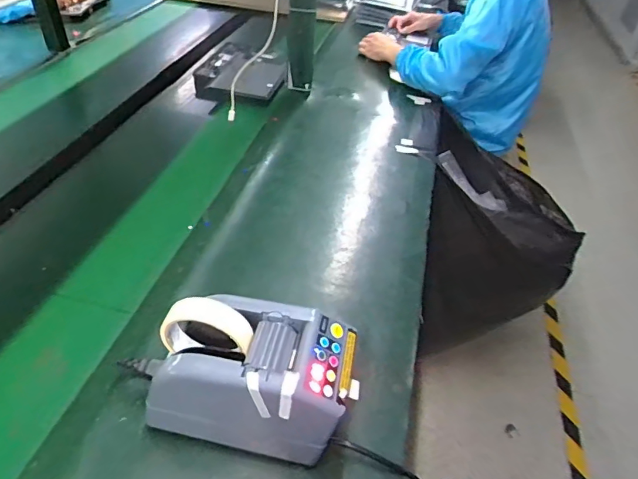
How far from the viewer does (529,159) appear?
240.2cm

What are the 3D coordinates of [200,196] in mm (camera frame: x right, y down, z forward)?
(-220, -80, 861)

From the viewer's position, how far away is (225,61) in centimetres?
130.3

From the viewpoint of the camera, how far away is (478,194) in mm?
1459

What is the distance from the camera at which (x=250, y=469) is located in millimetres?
506

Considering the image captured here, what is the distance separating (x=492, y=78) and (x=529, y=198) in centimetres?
37.3

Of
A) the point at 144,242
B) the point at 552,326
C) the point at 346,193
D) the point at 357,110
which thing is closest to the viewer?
the point at 144,242

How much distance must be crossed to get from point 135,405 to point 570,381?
135.4cm

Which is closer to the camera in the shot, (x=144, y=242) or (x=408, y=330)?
(x=408, y=330)

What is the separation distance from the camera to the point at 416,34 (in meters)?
1.616

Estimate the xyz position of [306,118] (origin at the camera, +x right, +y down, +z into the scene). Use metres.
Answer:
(-0.030, -0.282, 1.088)

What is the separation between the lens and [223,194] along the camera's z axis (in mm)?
856

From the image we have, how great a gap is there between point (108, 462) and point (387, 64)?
1307mm

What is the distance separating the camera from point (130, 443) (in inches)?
20.12

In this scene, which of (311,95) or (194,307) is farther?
(311,95)

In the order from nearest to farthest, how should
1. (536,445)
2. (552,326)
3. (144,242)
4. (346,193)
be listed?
(144,242) < (346,193) < (536,445) < (552,326)

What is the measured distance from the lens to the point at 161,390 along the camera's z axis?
18.91 inches

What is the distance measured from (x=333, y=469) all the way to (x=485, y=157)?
3.314 feet

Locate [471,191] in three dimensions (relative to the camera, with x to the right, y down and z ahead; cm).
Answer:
(48.4, -15.2, 147.8)

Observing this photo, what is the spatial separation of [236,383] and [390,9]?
5.185 ft

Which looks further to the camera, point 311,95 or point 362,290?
point 311,95

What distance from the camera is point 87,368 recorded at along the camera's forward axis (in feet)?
1.937

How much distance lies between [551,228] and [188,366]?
1000mm
